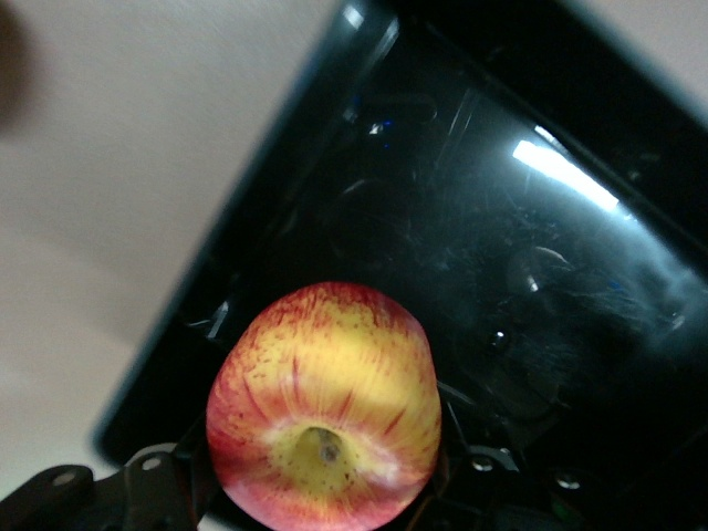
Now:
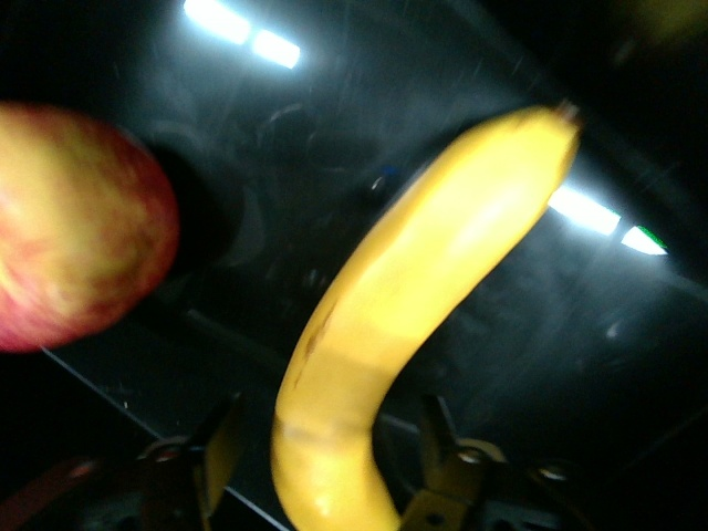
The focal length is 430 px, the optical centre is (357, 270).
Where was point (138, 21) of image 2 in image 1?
[419, 151]
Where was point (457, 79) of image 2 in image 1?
[633, 197]
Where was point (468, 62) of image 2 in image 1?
[642, 188]
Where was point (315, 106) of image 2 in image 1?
[535, 210]
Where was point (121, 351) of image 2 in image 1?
hidden
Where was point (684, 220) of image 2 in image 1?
out of view
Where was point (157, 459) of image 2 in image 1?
on the gripper
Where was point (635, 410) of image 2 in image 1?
out of view
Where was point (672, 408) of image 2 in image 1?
out of view
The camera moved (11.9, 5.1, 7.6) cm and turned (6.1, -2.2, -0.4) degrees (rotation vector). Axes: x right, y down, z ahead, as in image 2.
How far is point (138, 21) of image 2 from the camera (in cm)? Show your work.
Match in image 1: (419, 151)
Lens distortion: small
With the camera's turn undone = (419, 151) rotated by (-6.1, 2.2, 0.4) degrees = (435, 199)
Disparity in x = 435 - 138 = 297 px
Pixels from centre = 435 - 357 = 78 px
Depth = (focal length * move right - pixels from centre * move ahead) / disparity = (430 * 11.9 - 78 * 7.6) / 297 = (5117 - 592.8) / 297 = 4524.2 / 297 = 15.2 cm
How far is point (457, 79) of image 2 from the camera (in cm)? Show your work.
Match in image 1: (633, 197)
Lens distortion: small
With the camera's turn undone = (633, 197) rotated by (-6.1, 2.2, 0.4) degrees = (654, 244)
Disparity in x = 654 - 457 = 197 px
Pixels from centre = 654 - 357 = 297 px
Depth = (focal length * move right - pixels from centre * move ahead) / disparity = (430 * 11.9 - 297 * 7.6) / 197 = (5117 - 2257.2) / 197 = 2859.8 / 197 = 14.5 cm
